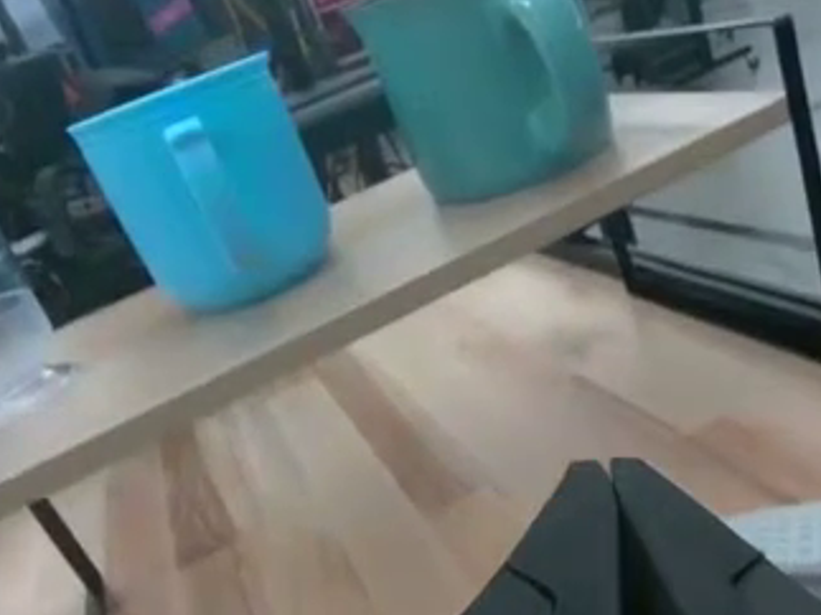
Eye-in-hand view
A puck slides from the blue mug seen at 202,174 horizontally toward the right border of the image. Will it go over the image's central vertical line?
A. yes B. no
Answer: A. yes
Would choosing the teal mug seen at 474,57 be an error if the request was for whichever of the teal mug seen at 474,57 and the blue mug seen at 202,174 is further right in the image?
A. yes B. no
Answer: B. no
